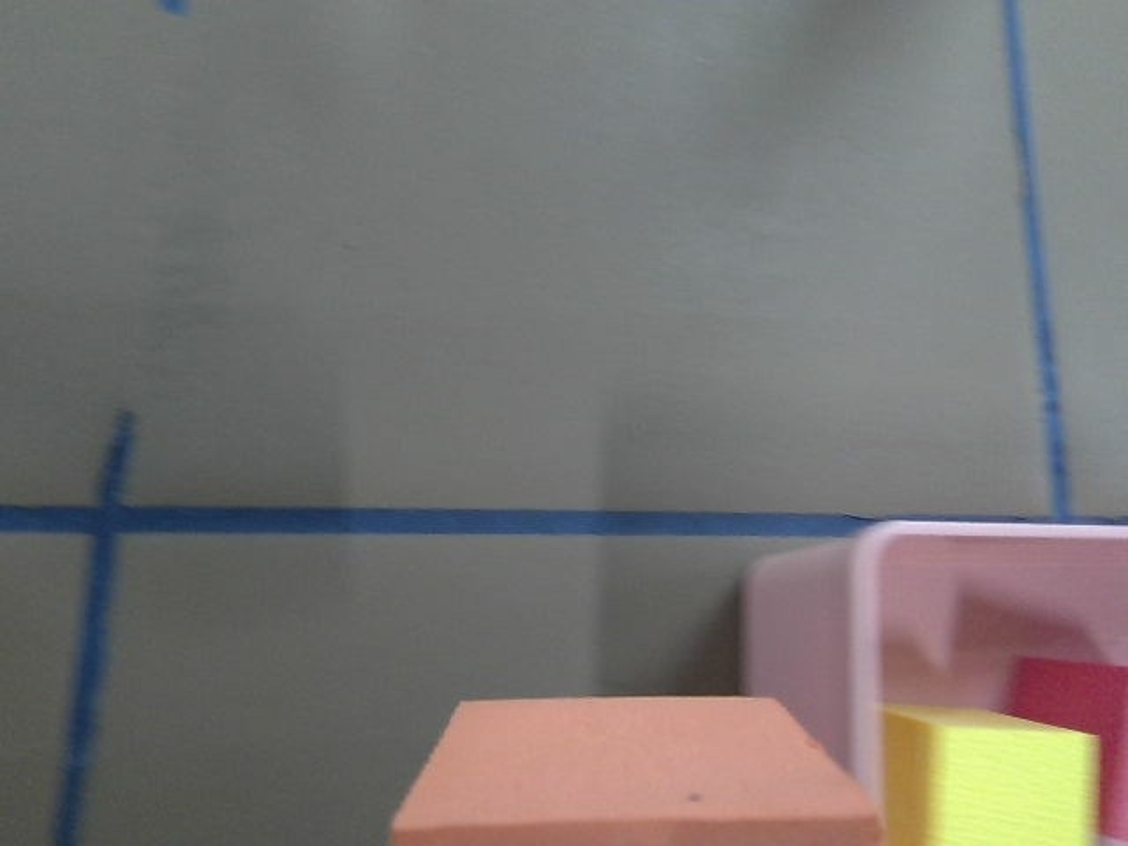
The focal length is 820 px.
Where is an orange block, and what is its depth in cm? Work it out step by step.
Location: (633, 786)
Opposite edges: (422, 771), (843, 771)
Span in pixels = 843 - 422 = 421 px
Real span ≈ 6.3 cm
Distance from the camera = focal length · real span / span in pixels = 820 · 6.3 / 421 = 12.3 cm
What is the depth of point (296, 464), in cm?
30.9
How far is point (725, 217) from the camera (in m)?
0.365
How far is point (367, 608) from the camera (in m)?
0.305
